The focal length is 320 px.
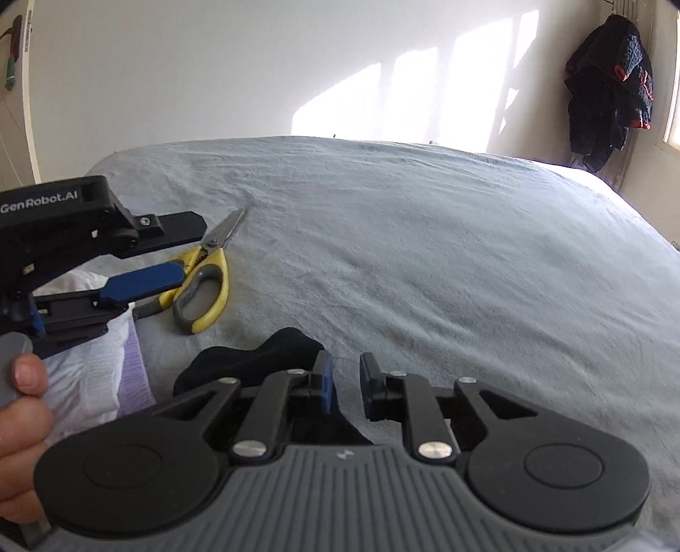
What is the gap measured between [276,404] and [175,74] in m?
1.24

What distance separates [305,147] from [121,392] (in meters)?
0.54

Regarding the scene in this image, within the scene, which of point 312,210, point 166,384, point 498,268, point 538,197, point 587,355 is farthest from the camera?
point 538,197

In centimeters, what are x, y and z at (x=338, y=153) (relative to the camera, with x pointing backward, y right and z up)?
(-57.1, -0.8, 24.7)

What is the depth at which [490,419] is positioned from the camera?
6.4 cm

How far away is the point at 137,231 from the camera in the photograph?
119 mm

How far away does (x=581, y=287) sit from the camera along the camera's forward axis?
332 millimetres

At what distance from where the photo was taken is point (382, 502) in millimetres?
44

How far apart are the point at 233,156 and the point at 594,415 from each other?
616mm

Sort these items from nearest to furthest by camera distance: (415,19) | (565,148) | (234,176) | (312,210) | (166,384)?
(166,384) → (312,210) → (234,176) → (415,19) → (565,148)

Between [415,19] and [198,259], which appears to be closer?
[198,259]

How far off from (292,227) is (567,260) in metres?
0.39

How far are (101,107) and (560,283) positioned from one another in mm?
1406

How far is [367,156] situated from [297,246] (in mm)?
341

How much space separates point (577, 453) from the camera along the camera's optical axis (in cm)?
4.5

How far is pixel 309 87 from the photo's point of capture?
1.08m

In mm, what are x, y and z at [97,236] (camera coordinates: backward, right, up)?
(-99, -100, 19)

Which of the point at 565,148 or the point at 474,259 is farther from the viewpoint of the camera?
the point at 565,148

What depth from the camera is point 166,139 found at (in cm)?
99.2

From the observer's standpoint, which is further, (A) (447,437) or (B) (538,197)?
(B) (538,197)

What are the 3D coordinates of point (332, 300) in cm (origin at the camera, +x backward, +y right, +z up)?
(-26.5, -0.8, -1.5)

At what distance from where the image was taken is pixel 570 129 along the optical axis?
1.43 meters

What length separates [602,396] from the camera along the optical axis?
19.6cm
